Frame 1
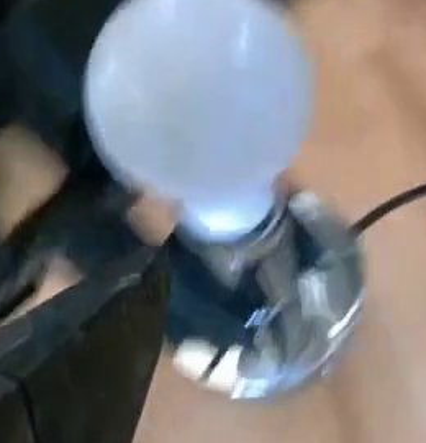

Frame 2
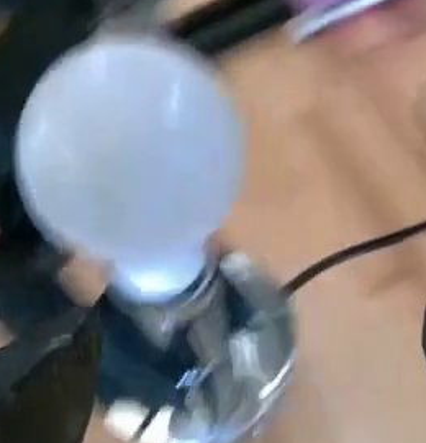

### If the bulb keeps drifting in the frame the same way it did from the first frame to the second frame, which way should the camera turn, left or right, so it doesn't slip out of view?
left

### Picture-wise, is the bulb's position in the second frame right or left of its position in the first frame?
left

